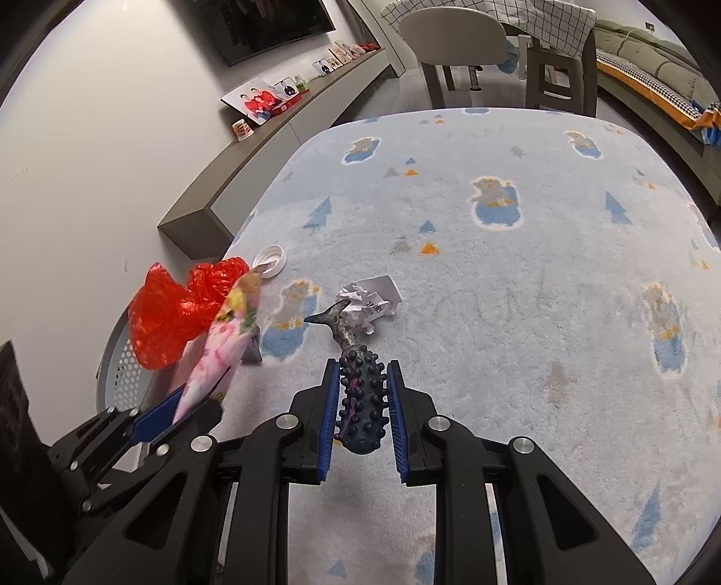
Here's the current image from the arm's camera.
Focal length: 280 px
Prompt: What's the range from the camera to the dark knobbly toy creature near <360, 405>? [centimeters]
Response: 10.5 centimetres

Prompt: For this image, determine the depth of the pale blue patterned rug near <518, 270>. [centimeters]
Response: 20.1 centimetres

Prompt: Which would the camera see as farther away: the point at <469, 146> or the point at <576, 277>?
Response: the point at <469, 146>

